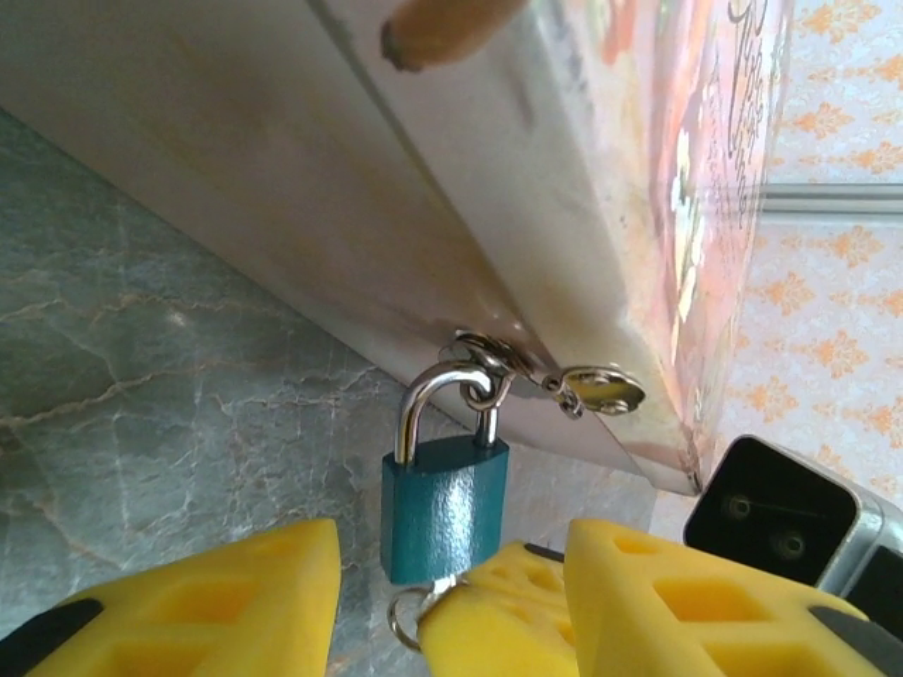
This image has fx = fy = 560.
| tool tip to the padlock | 0.013 metres |
